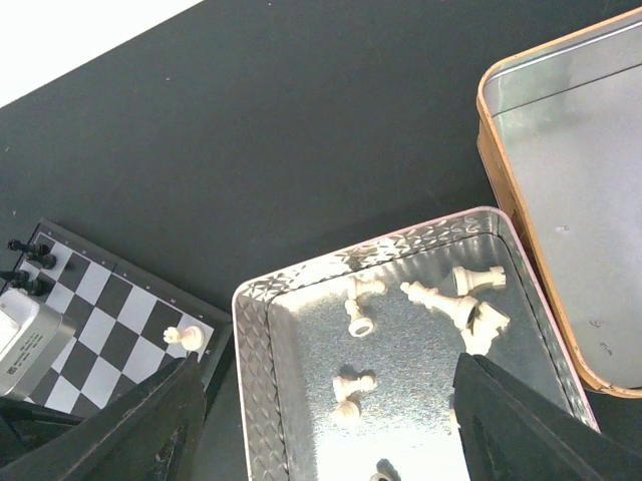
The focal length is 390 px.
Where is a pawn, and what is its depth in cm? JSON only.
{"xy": [359, 326], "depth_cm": 25.1}
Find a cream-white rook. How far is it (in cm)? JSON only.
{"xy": [466, 280], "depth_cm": 22.9}
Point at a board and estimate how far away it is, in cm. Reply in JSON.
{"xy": [121, 308], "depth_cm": 33.1}
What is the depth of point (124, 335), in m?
0.319
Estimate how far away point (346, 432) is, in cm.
24.5
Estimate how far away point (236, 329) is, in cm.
24.4
